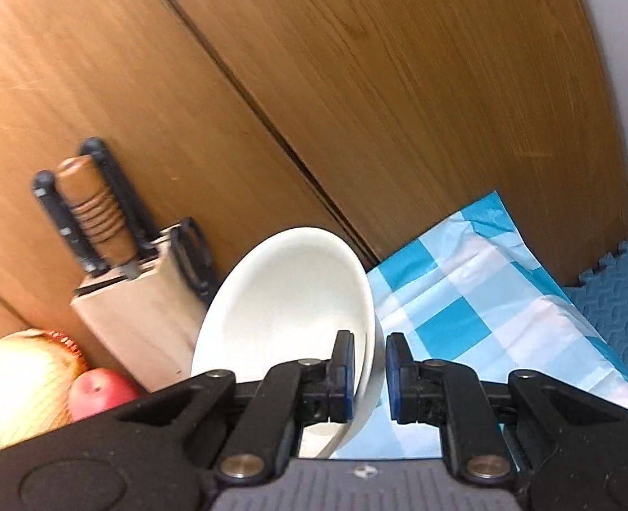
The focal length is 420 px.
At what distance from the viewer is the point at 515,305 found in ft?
1.074

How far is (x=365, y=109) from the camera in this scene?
1.214 ft

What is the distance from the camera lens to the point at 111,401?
1.190ft

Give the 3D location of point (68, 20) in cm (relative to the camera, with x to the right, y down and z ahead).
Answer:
(-22.5, -20.1, 28.0)

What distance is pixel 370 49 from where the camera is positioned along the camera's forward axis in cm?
33.9

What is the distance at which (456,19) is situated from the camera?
13.09 inches

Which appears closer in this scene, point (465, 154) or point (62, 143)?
point (62, 143)

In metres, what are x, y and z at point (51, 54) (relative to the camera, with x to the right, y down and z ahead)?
(-0.243, -0.175, 0.292)

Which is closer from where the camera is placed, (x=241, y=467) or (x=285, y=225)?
(x=241, y=467)

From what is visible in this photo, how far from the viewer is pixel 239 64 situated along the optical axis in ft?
1.080

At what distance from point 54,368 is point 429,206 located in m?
0.449

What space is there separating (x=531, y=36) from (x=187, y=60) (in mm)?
340

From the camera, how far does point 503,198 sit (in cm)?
44.9

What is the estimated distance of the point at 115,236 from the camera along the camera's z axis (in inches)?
11.60

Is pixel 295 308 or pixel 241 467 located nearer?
pixel 241 467

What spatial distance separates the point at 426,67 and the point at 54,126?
35.6 centimetres

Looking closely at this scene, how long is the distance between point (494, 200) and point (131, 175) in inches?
15.04

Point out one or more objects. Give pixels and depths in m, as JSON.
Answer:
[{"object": "blue-and-white checked cloth", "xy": [479, 298], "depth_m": 0.358}, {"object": "bowl", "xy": [288, 298], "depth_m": 0.187}]
